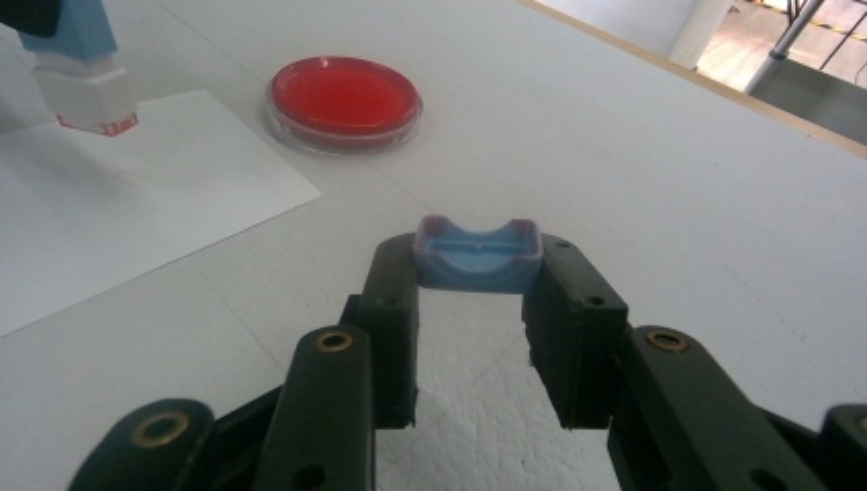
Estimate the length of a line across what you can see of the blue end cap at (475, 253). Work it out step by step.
Real size ≈ 2.3 cm
Edge pixels: (413, 251), (540, 257)
Size in pixels = √((540 − 413)² + (257 − 251)²) = 127 px
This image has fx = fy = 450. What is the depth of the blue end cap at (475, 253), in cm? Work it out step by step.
Distance from the camera = focal length × real size ÷ size in pixels = 450 × 2.3 ÷ 127 = 8.1 cm
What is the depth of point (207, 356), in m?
0.135
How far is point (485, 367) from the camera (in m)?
0.149
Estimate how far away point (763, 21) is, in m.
3.052
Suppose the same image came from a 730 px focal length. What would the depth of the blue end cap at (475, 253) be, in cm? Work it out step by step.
Distance from the camera = focal length × real size ÷ size in pixels = 730 × 2.3 ÷ 127 = 13.2 cm
